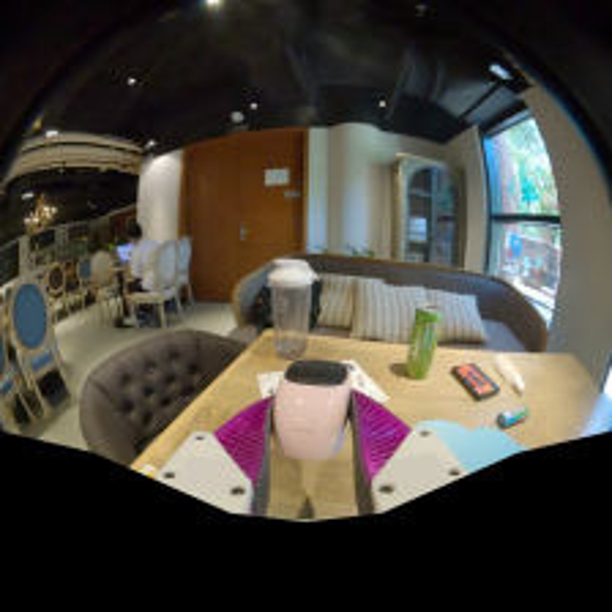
With the green bottle near x=422, y=340 as zero, what's the depth of the grey armchair near x=143, y=389 in meters? approx. 0.14 meters
Report the depth value at the spot at pixel x=244, y=274. (in meters) approx. 3.29 meters
the depth at the spot at pixel x=211, y=137 in meters? approx. 2.63 meters
Does the spot at pixel x=356, y=135 appear deeper in the image than the spot at pixel x=454, y=372? yes
depth of the spot at pixel x=137, y=340
(in meters) approx. 2.11 meters
How far does the camera sit from the spot at pixel x=359, y=110 in meters? approx. 2.25 meters
